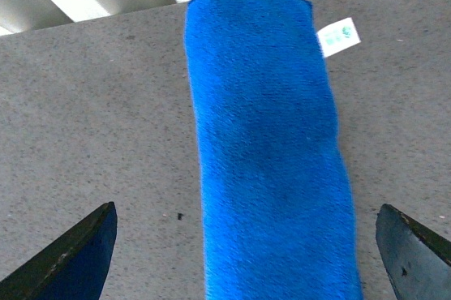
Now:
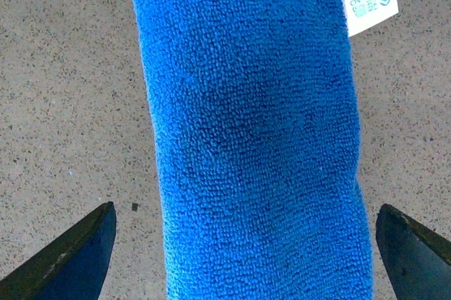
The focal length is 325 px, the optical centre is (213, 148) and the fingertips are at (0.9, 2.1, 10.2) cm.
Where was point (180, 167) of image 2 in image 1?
[211, 131]
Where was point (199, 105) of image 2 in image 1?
[223, 93]
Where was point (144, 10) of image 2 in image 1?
[191, 45]
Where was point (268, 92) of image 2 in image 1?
[267, 86]
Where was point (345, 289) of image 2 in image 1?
[332, 221]
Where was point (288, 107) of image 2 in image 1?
[281, 97]
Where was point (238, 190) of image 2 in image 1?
[249, 143]
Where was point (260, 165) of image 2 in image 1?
[262, 130]
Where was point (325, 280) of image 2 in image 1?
[316, 214]
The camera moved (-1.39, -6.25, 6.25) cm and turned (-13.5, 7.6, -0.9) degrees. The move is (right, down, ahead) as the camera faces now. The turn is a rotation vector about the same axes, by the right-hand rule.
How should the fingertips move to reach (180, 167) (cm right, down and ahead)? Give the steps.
Same point in image 1: (211, 131)
Lens distortion: small
With the camera's turn undone = (211, 131) rotated by (13.5, -7.6, 0.9) degrees = (167, 51)
Parallax in y = 51 − 167 = -116 px
Pixels from centre = 51 − 148 = -97 px
Depth = (focal length × move down − pixels from centre × move ahead) ÷ parallax = (325 × (-6.25) − (-97) × 6.25) ÷ (-116) = (-2031.25 − (-606.25)) ÷ (-116) = -1425 ÷ (-116) = 12.3 cm
Right of the camera = (x − centre x) × depth ÷ focal length = (180 − 213) × 12.3 ÷ 325 = -1.2 cm
Down from the camera = (y − centre y) × depth ÷ focal length = (167 − 148) × 12.3 ÷ 325 = 0.7 cm
Offset = (right, down, depth) − fingertips = (-1.2, 0.7, 12.3) − (0.9, 2.1, 10.2) = (-2.1, -1.4, 2.1) cm
Between the fingers? no
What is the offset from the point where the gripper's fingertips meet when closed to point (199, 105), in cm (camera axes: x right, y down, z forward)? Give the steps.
Same point in image 1: (223, 93)
Lens distortion: small
With the camera's turn undone = (223, 93) rotated by (13.5, -7.6, 0.9) degrees = (180, 9)
Parallax in y = 9 − 105 = -96 px
Pixels from centre = 9 − 148 = -139 px
Depth = (focal length × move down − pixels from centre × move ahead) ÷ parallax = (325 × (-6.25) − (-139) × 6.25) ÷ (-96) = (-2031.25 − (-868.75)) ÷ (-96) = -1162.5 ÷ (-96) = 12.1 cm
Right of the camera = (x − centre x) × depth ÷ focal length = (199 − 213) × 12.1 ÷ 325 = -0.5 cm
Down from the camera = (y − centre y) × depth ÷ focal length = (105 − 148) × 12.1 ÷ 325 = -1.6 cm
Offset = (right, down, depth) − fingertips = (-0.5, -1.6, 12.1) − (0.9, 2.1, 10.2) = (-1.4, -3.7, 1.9) cm
Between the fingers? no
